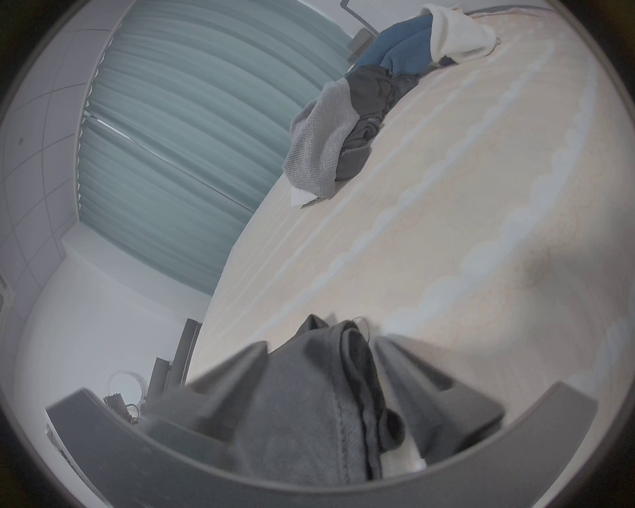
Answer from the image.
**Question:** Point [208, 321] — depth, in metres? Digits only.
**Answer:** 0.766

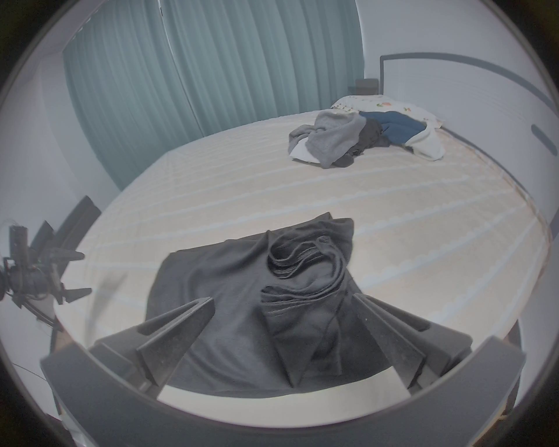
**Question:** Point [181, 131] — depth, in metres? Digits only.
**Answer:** 1.232

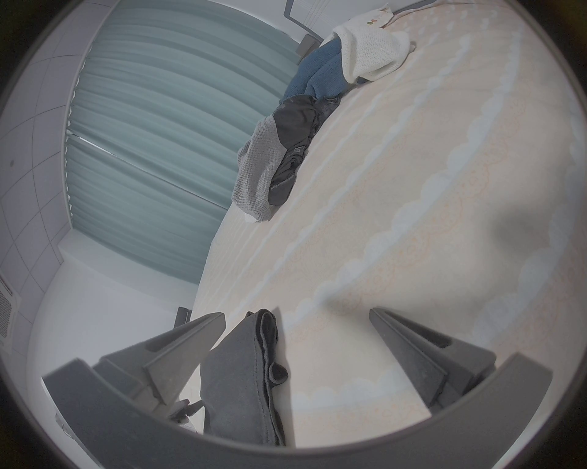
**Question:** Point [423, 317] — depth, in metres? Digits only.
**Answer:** 0.062

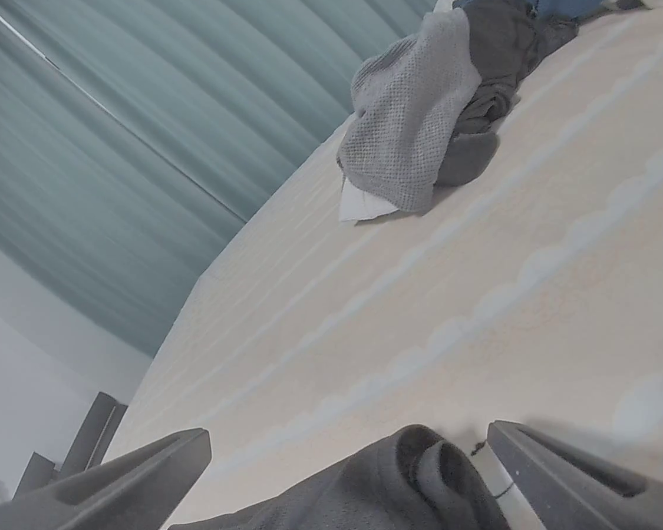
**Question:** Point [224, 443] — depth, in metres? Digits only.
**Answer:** 0.247

